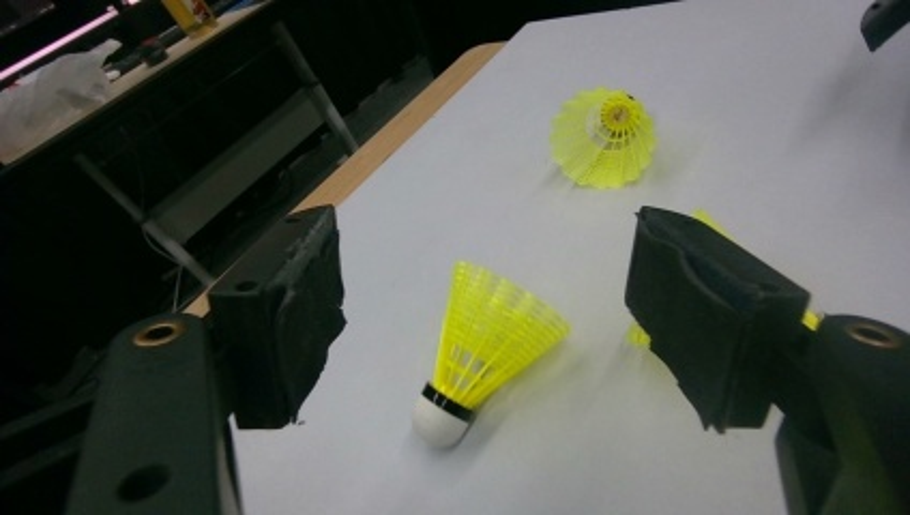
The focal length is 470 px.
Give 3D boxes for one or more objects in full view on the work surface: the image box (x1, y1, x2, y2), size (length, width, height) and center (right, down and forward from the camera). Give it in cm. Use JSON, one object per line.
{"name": "yellow badminton shuttlecock", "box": [412, 262, 569, 446], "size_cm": [7.0, 4.5, 5.5], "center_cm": [1.3, 5.1, 20.7]}

